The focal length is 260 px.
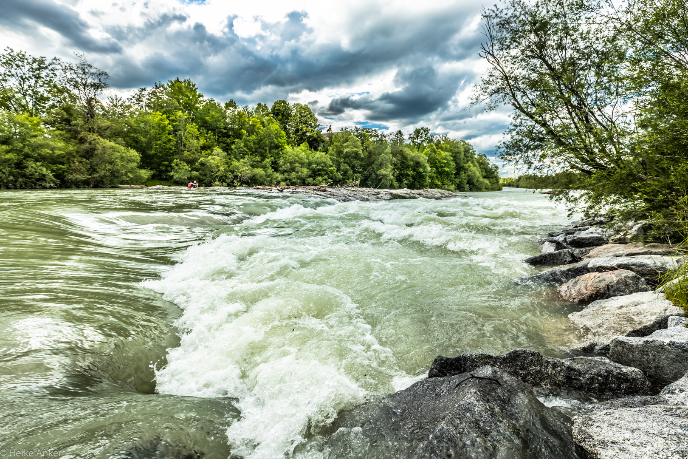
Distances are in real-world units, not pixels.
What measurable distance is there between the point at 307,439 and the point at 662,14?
9000 mm

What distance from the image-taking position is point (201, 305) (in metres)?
4.27

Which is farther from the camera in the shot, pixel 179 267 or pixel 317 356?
pixel 179 267

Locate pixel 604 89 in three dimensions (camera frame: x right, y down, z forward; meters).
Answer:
(6.41, -3.46, 6.38)

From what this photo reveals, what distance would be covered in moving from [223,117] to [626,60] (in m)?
53.3

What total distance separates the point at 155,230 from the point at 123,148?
94.4ft

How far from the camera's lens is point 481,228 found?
11.7 meters

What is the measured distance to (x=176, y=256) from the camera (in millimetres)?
6637

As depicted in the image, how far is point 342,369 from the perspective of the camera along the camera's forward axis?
295 cm

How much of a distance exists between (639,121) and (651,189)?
1.38 metres

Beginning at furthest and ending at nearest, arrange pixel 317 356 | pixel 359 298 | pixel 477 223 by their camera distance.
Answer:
pixel 477 223, pixel 359 298, pixel 317 356

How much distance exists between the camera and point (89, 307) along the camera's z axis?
333 centimetres

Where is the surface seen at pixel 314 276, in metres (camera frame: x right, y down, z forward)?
(-0.66, 1.04, 5.70)

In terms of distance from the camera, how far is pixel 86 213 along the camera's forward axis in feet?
28.1

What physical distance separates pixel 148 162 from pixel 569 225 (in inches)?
1898

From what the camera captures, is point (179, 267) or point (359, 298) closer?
point (359, 298)

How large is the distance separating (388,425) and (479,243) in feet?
25.5

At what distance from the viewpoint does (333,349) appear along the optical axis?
3.31 meters

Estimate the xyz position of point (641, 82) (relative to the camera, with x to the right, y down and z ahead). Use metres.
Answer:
(5.78, -2.86, 5.03)

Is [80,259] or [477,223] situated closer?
[80,259]

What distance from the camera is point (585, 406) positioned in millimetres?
2119

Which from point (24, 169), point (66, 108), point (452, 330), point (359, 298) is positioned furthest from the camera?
point (66, 108)

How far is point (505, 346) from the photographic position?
3475 millimetres
